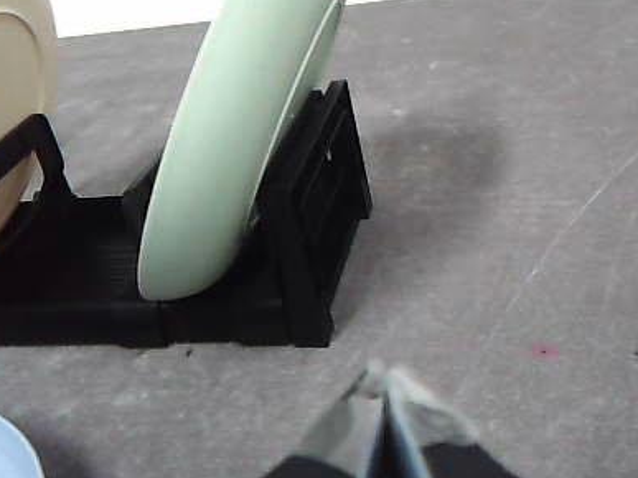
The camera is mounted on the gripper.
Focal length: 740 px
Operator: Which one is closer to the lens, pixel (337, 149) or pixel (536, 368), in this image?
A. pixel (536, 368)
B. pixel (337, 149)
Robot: A
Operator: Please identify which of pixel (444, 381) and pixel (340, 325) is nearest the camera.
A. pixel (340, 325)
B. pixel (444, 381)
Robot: B
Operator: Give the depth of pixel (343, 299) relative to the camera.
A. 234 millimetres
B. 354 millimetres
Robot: B
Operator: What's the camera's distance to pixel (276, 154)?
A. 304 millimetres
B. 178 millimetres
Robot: A
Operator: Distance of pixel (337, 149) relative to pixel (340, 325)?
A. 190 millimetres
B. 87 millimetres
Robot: B
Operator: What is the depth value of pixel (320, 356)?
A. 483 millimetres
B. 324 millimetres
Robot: B
